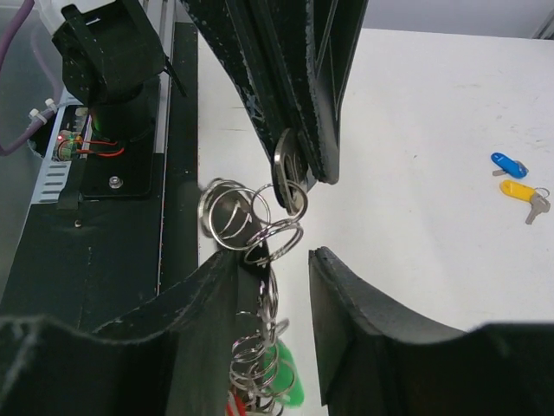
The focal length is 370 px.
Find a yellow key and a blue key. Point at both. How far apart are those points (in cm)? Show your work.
Yellow key: pixel (514, 190), depth ~ 46.6 cm
Blue key: pixel (506, 164), depth ~ 48.9 cm
Offset in the image plane ~ 3.6 cm
Depth offset = 48.9 - 46.6 = 2.3 cm
Straight-line distance = sqrt(offset in the image plane**2 + depth offset**2) = sqrt(3.6**2 + 2.3**2) = 4.3 cm
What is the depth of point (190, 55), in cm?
54.8
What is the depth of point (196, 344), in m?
0.077
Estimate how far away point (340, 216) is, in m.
0.413
